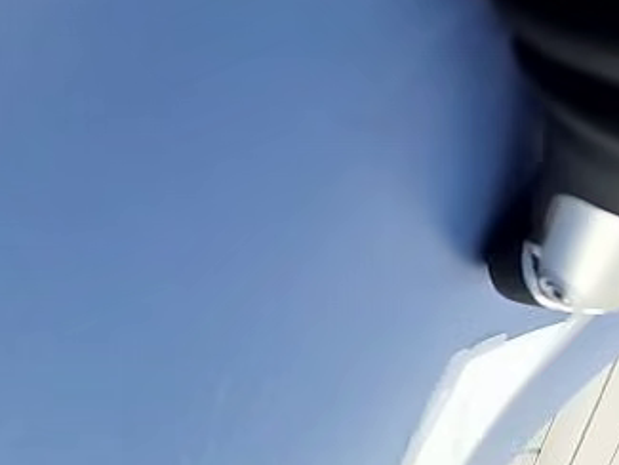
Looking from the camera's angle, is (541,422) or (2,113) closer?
(2,113)

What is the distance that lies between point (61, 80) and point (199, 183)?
0.015m

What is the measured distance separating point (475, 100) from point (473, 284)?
4.0cm

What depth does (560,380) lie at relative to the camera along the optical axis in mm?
166

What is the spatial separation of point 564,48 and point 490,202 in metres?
0.032

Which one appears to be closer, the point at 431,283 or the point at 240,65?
the point at 240,65

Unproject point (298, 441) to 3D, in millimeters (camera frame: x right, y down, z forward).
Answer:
(-2, 33, 92)

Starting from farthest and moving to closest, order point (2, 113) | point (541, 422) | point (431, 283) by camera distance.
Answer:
point (541, 422), point (431, 283), point (2, 113)

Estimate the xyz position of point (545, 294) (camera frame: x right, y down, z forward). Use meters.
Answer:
(0.037, 0.010, 0.091)

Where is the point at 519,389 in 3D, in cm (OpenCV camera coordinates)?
(5.4, 4.1, 15.1)

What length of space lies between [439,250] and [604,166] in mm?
25

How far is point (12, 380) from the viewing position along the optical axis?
0.177 ft

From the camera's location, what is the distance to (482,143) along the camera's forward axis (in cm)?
7.3

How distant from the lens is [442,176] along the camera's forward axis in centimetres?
7.2

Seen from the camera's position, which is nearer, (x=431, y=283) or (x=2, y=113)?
(x=2, y=113)

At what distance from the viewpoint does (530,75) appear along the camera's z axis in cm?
6.9

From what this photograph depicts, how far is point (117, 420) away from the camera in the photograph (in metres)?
0.065

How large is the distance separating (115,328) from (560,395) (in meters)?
0.161

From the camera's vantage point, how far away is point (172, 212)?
53mm

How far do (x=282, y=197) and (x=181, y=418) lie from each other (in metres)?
0.032

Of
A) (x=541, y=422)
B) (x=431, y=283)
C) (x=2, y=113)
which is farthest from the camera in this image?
(x=541, y=422)

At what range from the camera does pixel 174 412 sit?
7.0 cm

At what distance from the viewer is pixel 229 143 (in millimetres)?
52
